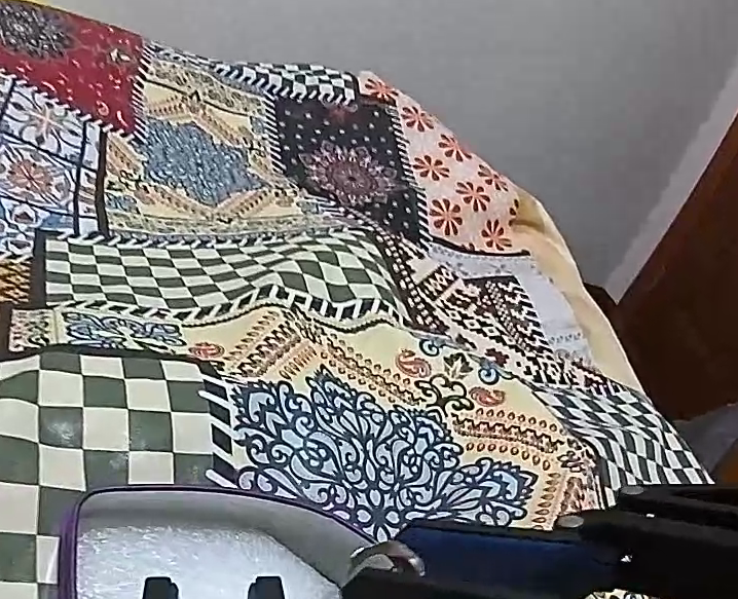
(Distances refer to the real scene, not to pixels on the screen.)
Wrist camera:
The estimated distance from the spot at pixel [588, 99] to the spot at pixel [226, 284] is 1696 mm.
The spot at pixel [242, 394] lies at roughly 220 mm from the camera.
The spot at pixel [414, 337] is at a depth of 318 mm.
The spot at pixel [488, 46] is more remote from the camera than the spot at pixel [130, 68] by 967 mm.
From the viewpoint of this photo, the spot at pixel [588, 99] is 1728 mm away.
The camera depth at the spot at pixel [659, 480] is 347 mm.
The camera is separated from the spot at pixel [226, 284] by 320 mm.
